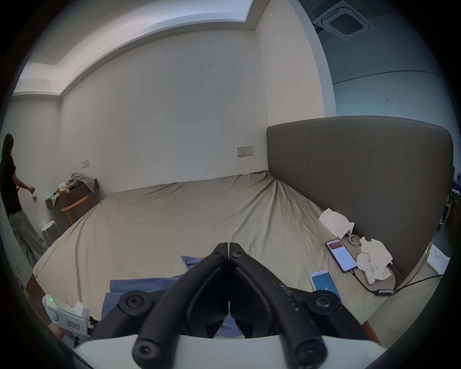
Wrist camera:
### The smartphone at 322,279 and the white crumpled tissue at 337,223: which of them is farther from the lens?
the white crumpled tissue

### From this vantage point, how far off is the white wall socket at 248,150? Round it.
around 1.43 meters

